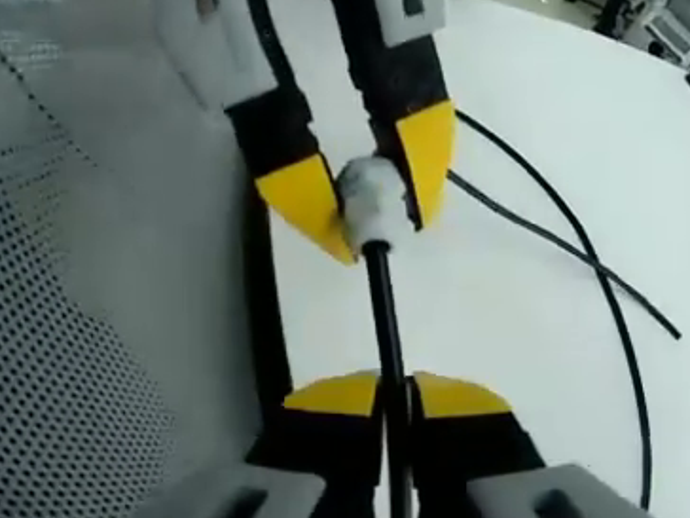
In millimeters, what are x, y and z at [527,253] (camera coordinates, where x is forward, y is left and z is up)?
(300, -147, 2)

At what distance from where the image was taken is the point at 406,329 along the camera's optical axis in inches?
9.95

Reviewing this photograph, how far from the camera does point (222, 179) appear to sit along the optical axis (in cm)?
27.9

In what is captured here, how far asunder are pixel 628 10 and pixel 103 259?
4.070m

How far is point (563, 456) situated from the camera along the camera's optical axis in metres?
0.225

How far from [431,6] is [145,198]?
0.769ft

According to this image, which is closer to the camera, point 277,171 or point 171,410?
point 277,171

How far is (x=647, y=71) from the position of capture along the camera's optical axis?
0.596 metres

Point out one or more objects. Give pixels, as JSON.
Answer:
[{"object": "cable", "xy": [387, 308]}]

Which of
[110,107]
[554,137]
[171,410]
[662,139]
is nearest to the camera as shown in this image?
[171,410]

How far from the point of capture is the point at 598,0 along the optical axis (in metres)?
2.756

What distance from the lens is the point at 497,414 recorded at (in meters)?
0.084

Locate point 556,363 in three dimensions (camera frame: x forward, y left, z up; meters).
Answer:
(0.259, -0.151, -0.082)

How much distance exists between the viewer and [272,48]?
0.305 ft

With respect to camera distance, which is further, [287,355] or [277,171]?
[287,355]

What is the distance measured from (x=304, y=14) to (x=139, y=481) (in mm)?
462

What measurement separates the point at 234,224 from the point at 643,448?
1.184 feet

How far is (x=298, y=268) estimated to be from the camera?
0.257 m
